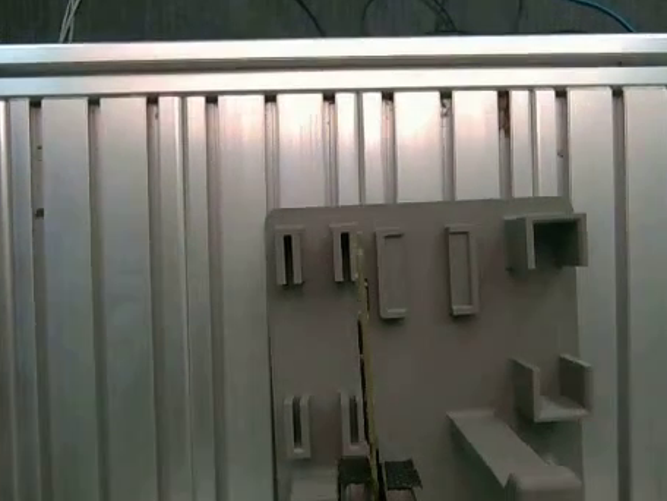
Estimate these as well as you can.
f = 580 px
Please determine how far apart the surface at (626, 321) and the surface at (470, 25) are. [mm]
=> I get 997 mm.
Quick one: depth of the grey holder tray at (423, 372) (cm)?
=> 38.5 cm from the camera.
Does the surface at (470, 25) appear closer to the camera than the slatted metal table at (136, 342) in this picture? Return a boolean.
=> false
